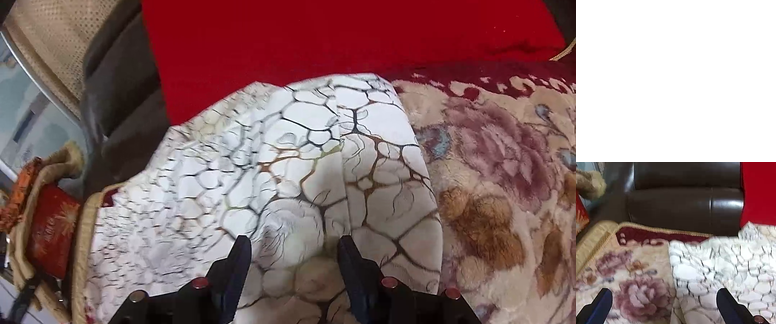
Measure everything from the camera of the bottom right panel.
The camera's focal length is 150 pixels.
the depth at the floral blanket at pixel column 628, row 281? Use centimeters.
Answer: Roughly 33.9 cm.
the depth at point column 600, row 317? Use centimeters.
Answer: It's 7.6 cm away.
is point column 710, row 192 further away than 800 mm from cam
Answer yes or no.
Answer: no
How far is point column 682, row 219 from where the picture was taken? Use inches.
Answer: It's roughly 19.5 in from the lens.
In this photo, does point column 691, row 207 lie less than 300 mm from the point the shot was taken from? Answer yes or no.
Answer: no
